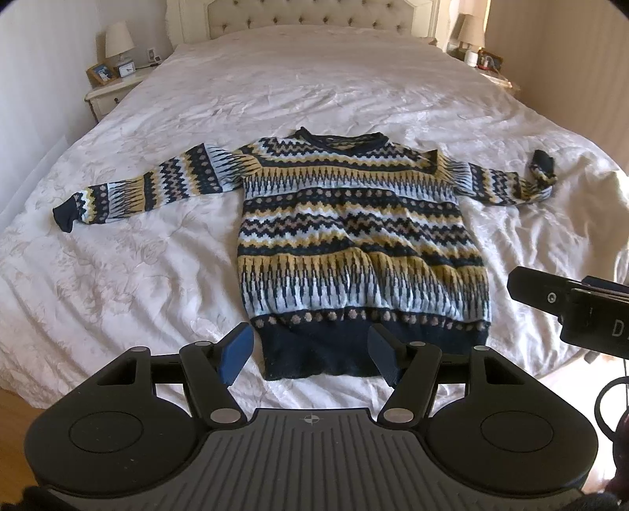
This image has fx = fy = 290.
the surface at column 458, row 249 observed depth: 414 mm.
more remote of the surface at column 420, row 131 and the surface at column 446, row 263: The surface at column 420, row 131.
the surface at column 449, row 193 depth (from camera): 491 mm.
dist the surface at column 446, row 263 to the surface at column 420, row 131: 415 mm.
camera-nearest of the surface at column 83, row 264 and the surface at column 381, row 398: The surface at column 381, row 398.
the surface at column 494, row 230 ↔ the surface at column 381, row 398 distance: 351 mm.
the surface at column 494, row 230 depth from viewpoint: 445 mm.
